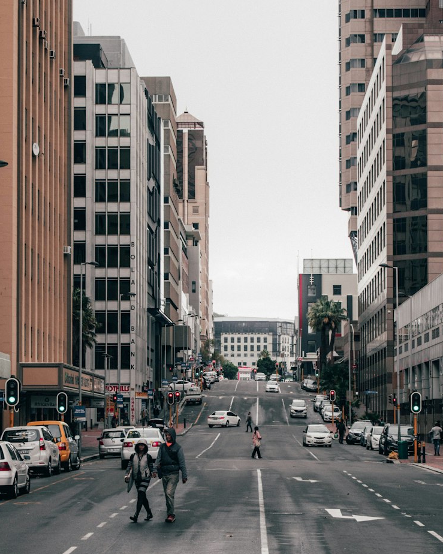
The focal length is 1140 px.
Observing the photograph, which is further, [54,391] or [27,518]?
[54,391]

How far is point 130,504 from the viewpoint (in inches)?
1120

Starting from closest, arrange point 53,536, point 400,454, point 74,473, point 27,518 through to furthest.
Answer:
point 53,536, point 27,518, point 74,473, point 400,454

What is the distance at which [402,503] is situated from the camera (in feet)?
93.8

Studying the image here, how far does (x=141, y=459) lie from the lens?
2369 centimetres

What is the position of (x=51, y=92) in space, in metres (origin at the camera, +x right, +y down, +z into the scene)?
(-11.21, -12.18, 75.11)

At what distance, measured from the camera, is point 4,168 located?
61.5 metres

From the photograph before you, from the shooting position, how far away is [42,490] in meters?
34.2

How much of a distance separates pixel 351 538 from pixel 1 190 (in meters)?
44.2

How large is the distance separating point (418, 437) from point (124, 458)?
18.8 m

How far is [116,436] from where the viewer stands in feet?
189

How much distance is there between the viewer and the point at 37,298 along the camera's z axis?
69031 mm

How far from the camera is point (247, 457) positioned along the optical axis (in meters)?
55.3

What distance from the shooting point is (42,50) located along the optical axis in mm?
71818

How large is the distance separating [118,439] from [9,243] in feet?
40.8

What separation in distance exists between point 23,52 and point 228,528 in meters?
47.3

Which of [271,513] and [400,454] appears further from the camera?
[400,454]

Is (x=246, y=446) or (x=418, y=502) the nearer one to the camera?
(x=418, y=502)

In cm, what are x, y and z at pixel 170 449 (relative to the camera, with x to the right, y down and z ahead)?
(-103, 347, 2300)

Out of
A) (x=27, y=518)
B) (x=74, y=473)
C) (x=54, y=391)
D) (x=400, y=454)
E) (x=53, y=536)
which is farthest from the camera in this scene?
(x=54, y=391)

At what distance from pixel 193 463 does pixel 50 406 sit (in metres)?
20.0

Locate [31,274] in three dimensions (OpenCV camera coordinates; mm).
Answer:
(-11213, -163, 67319)

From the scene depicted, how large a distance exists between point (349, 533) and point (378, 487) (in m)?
13.4
